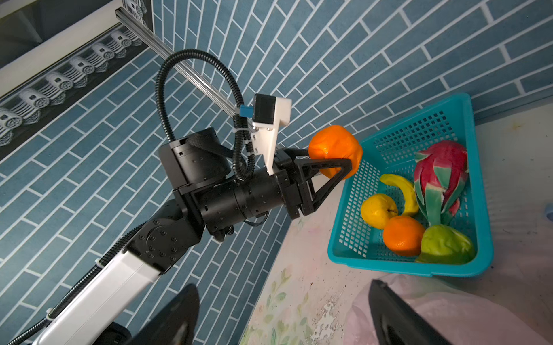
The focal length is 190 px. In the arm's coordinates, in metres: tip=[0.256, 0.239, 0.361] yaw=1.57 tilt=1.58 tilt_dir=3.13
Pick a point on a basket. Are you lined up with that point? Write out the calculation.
Basket: at (389, 266)
Where the gripper would land if lowered vertically: below the image
Gap right in the image: about -0.005 m
Gap up in the image: about 0.164 m
Image right, in the arm's axes = (cos(yaw), sin(yaw)) = (cos(1.57), sin(1.57)) = (0.001, 1.000)
Image up, in the arm's axes = (-sin(yaw), cos(yaw)) = (-1.000, 0.001)
Move = gap right * image right + gap up * image up = -0.005 * (0.001, 1.000) + 0.164 * (-1.000, 0.001) = (-0.164, -0.005) m
Target = tip + move = (0.256, 0.239) + (-0.164, -0.005) = (0.092, 0.234) m
Distance to move = sqrt((-0.164)^2 + (-0.005)^2) = 0.164 m
Lined up (within 0.02 m)? 0.164 >= 0.02, so no
